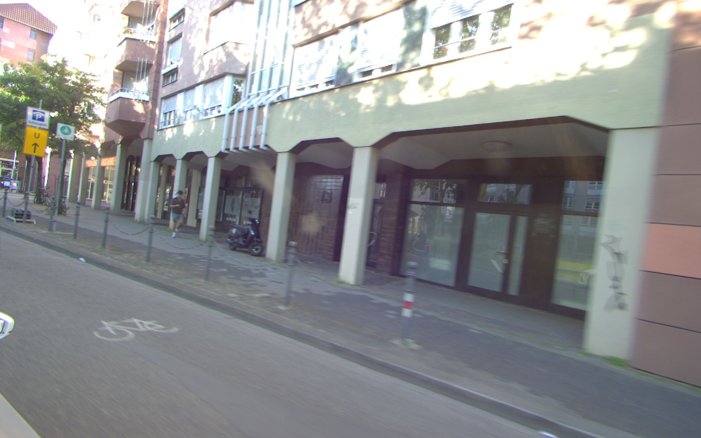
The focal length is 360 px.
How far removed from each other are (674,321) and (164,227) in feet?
62.0

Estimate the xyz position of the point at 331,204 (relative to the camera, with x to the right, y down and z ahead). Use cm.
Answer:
(-71, -83, 1258)

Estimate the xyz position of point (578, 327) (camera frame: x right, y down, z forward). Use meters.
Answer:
(4.32, 1.80, 6.87)

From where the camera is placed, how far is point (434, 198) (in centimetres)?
1253

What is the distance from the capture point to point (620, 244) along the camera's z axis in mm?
5002

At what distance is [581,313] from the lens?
24.8 ft

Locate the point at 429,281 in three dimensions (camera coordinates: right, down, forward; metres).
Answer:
(2.16, 1.43, 10.05)

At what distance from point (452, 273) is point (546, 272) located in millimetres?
2321

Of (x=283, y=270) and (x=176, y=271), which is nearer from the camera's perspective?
(x=176, y=271)

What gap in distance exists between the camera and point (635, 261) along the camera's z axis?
4.88 meters

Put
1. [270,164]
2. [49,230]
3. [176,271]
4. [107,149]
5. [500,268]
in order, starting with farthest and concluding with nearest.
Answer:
[107,149]
[270,164]
[49,230]
[500,268]
[176,271]

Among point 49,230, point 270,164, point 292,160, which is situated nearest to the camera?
point 292,160

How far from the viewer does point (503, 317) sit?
272 inches

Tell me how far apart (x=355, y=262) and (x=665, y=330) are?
214 inches

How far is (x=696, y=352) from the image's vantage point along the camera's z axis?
4.32 m

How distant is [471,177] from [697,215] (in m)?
5.27

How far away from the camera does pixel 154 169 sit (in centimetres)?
1816

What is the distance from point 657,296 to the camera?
4.61 m

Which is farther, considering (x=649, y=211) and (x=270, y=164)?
(x=270, y=164)

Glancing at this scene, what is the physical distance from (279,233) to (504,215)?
607 cm

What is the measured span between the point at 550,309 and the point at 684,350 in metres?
3.56

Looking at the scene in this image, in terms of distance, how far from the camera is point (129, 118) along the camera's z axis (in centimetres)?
1847
